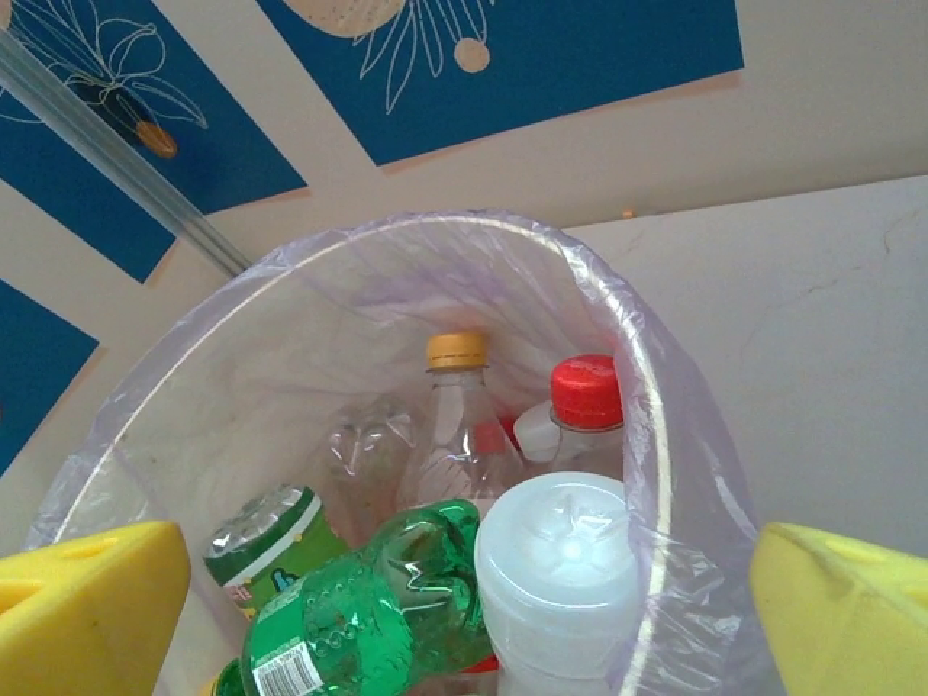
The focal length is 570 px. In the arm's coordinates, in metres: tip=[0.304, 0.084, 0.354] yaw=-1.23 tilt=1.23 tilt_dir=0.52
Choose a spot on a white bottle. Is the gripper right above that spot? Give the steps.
White bottle: pixel (556, 561)
Spot straight below the gripper: (594, 646)
Offset right in the picture ≈ -0.007 m
Offset up in the picture ≈ 0.020 m
Picture right, in the arm's axes = (cos(yaw), sin(yaw)) = (cos(-1.23), sin(-1.23)) = (0.334, -0.942)
Picture up, in the arm's axes = (-sin(yaw), cos(yaw)) = (0.942, 0.334)
Move = offset right * picture right + offset up * picture up = -0.007 * (0.334, -0.942) + 0.020 * (0.942, 0.334) = (0.017, 0.013) m
Goal = tip + move = (0.304, 0.084) + (0.017, 0.013) = (0.321, 0.097) m
Length of the move = sqrt(0.017^2 + 0.013^2) = 0.021 m
Lined up (within 0.02 m)? 0.021 >= 0.02, so no
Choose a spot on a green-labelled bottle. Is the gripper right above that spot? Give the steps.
Green-labelled bottle: pixel (387, 616)
Spot straight below the gripper: (594, 646)
Offset right in the picture ≈ -0.081 m
Offset up in the picture ≈ 0.025 m
Picture right, in the arm's axes = (cos(yaw), sin(yaw)) = (cos(-1.23), sin(-1.23)) = (0.334, -0.942)
Picture up, in the arm's axes = (-sin(yaw), cos(yaw)) = (0.942, 0.334)
Move = offset right * picture right + offset up * picture up = -0.081 * (0.334, -0.942) + 0.025 * (0.942, 0.334) = (-0.004, 0.085) m
Goal = tip + move = (0.304, 0.084) + (-0.004, 0.085) = (0.300, 0.169) m
Length of the move = sqrt((-0.004)^2 + 0.085^2) = 0.085 m
Lined up (within 0.02 m)? 0.085 >= 0.02, so no
